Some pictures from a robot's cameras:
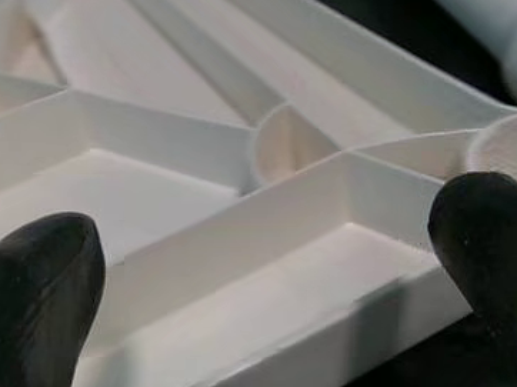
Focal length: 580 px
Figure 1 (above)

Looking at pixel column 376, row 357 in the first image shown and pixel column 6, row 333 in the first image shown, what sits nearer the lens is pixel column 6, row 333 in the first image shown.
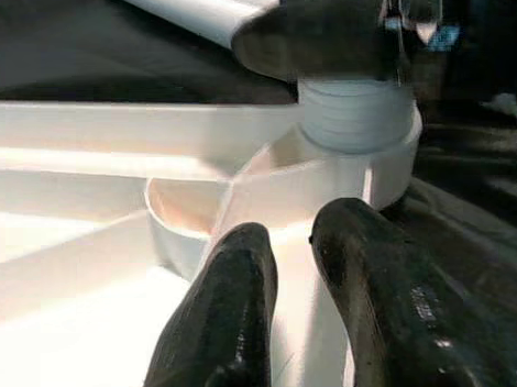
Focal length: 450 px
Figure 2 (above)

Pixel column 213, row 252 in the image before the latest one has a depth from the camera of 16 cm.
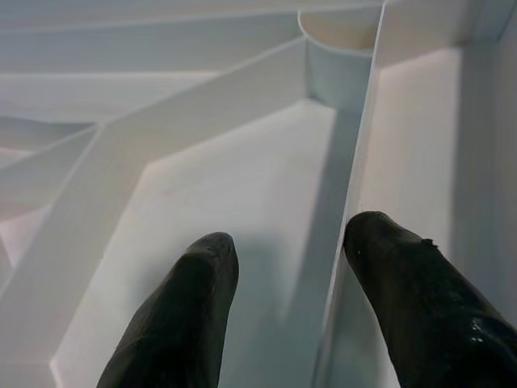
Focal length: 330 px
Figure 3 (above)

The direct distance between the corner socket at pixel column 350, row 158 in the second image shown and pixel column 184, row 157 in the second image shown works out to 8 cm.
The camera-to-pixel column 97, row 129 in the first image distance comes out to 23 cm.
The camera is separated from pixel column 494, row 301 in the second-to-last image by 14 cm.
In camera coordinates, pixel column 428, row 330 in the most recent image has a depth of 6 cm.
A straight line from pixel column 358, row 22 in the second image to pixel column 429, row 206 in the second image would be 8 cm long.
